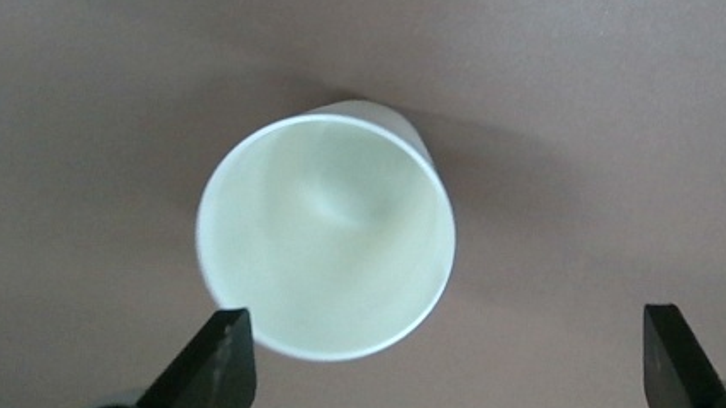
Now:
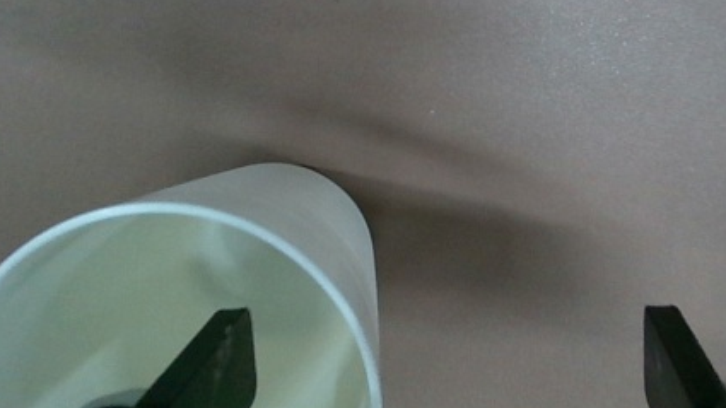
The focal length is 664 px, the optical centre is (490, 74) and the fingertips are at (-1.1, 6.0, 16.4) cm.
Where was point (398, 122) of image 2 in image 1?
[442, 71]
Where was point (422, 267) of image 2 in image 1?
[461, 174]
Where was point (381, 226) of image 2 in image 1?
[433, 145]
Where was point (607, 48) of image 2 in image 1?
[593, 16]
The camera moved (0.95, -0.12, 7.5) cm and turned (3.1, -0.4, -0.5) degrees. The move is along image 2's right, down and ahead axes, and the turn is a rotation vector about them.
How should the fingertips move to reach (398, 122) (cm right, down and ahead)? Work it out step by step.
Same point in image 1: (442, 71)
Lens distortion: small
Without the rotation = (442, 71) rotated by (-3.1, 0.4, 0.5) degrees = (446, 107)
Parallax in x = 446 - 398 = 48 px
Pixels from centre = 446 - 490 = -44 px
Depth = (focal length * move right - pixels from centre * move ahead) / parallax = (664 * 0.95 - (-44) * 7.5) / 48 = (630.8 - (-330)) / 48 = 960.8 / 48 = 20.0 cm
Right of the camera = (x - centre x) * depth / focal length = (398 - 490) * 20.0 / 664 = -2.8 cm
Down from the camera = (y - centre y) * depth / focal length = (122 - 74) * 20.0 / 664 = 1.4 cm
Offset = (right, down, depth) - fingertips = (-2.8, 1.4, 20.0) - (-1.1, 6.0, 16.4) = (-1.7, -4.6, 3.6) cm
Would the fingertips close on that exact spot? no
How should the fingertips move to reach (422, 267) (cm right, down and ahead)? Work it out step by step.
Same point in image 1: (461, 174)
Lens distortion: small
Without the rotation = (461, 174) rotated by (-3.1, 0.4, 0.5) degrees = (464, 211)
Parallax in y = 211 - 267 = -56 px
Pixels from centre = 211 - 74 = 137 px
Depth = (focal length * move down - pixels from centre * move ahead) / parallax = (664 * (-0.12) - 137 * 7.5) / (-56) = (-79.68 - 1027.5) / (-56) = -1107.18 / (-56) = 19.8 cm
Right of the camera = (x - centre x) * depth / focal length = (422 - 490) * 19.8 / 664 = -2.0 cm
Down from the camera = (y - centre y) * depth / focal length = (267 - 74) * 19.8 / 664 = 5.8 cm
Offset = (right, down, depth) - fingertips = (-2.0, 5.8, 19.8) - (-1.1, 6.0, 16.4) = (-0.9, -0.2, 3.4) cm
Would the fingertips close on that exact spot? no
